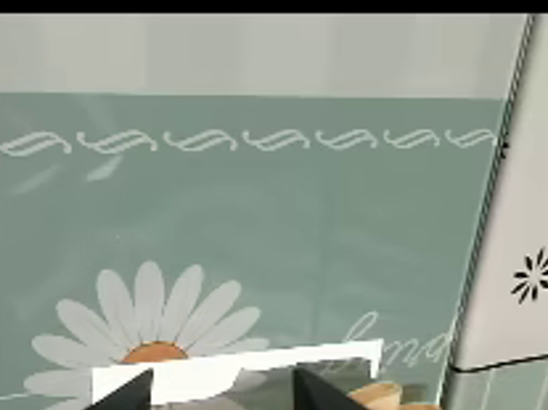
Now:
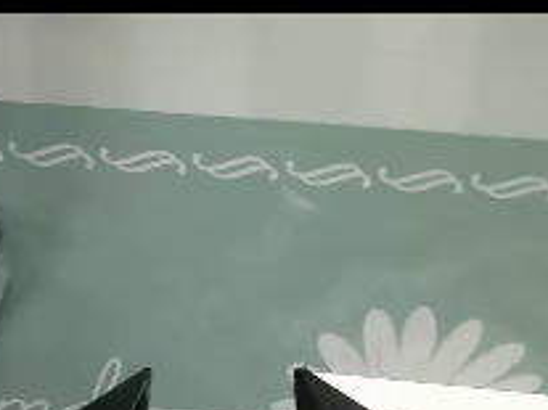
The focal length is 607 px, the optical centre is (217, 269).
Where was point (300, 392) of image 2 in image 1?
on the gripper
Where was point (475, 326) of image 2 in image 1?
[196, 271]
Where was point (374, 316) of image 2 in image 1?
[105, 276]
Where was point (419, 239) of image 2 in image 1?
[132, 197]
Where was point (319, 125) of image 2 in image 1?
[14, 96]
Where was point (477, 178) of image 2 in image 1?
[172, 136]
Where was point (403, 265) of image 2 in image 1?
[123, 224]
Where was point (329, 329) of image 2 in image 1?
[66, 295]
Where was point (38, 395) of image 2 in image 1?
out of view
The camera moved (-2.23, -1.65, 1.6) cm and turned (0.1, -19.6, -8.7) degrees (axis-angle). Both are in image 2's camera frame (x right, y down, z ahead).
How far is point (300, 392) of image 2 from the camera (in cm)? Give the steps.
In image 1: it moves with the camera, so can't triangulate
Estimated depth ~ 18.4 cm
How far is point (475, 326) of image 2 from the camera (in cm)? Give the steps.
In image 1: (196, 271)
Lens distortion: small
With the camera's turn undone = (196, 271) rotated by (-0.1, 19.6, 8.7) degrees = (409, 285)
Shift in x = 409 - 475 = -66 px
Pixels from centre = 409 - 217 = 192 px
Depth = (focal length * move right - pixels from centre * move ahead) / shift = (607 * (-2.23) - 192 * 1.6) / (-66) = (-1353.61 - 307.2) / (-66) = -1660.81 / (-66) = 25.2 cm
